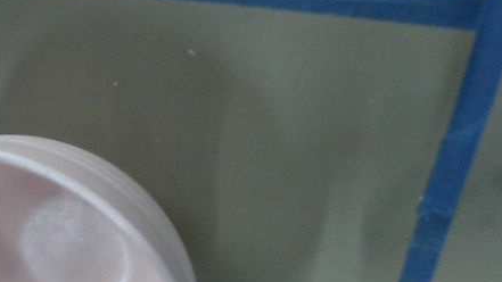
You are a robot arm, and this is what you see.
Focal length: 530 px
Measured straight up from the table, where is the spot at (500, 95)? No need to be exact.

0 cm

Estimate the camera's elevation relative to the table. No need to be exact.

16 cm

